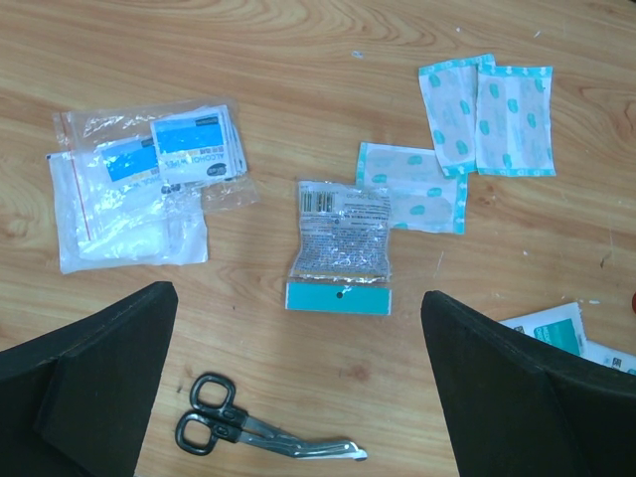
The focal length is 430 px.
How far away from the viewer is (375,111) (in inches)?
13.20

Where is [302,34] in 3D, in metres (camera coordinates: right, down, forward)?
(-0.012, -0.157, 0.330)

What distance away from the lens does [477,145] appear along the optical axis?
1.108 feet

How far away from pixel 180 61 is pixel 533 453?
33.1cm

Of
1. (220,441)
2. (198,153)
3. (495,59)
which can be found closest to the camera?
(198,153)

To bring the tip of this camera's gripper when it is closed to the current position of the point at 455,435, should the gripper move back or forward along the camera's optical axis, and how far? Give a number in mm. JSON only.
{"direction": "back", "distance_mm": 33}

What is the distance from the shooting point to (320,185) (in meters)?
0.319

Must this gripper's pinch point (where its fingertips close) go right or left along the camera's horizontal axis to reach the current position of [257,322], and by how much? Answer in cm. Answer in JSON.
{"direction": "left", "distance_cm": 3.9}

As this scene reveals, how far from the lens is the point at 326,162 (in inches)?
13.05

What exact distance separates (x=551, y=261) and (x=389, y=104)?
17.9 centimetres

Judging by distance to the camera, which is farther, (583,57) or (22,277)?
(583,57)

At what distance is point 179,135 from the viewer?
29.8 cm

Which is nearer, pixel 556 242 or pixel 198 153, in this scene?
pixel 198 153

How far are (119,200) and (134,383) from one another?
220mm

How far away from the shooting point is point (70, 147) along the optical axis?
29.9 centimetres

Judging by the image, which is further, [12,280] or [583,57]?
[583,57]

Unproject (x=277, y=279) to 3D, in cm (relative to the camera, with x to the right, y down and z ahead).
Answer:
(-3.1, 3.2, 32.8)

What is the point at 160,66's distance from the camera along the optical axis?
32.0 cm

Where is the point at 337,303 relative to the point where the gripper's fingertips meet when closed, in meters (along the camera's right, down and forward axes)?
(0.022, 0.029, 0.174)

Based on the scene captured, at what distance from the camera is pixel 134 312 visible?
11.2 centimetres

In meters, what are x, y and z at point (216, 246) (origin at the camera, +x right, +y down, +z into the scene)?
(-0.078, 0.006, 0.324)

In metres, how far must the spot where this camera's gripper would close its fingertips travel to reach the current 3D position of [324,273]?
0.172

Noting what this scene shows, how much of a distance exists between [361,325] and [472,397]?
0.229 m

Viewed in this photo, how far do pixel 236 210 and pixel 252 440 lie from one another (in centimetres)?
17.6

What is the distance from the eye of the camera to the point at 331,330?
332 mm

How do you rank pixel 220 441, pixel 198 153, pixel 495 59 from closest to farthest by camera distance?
pixel 198 153
pixel 220 441
pixel 495 59

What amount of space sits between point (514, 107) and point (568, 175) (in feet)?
0.230
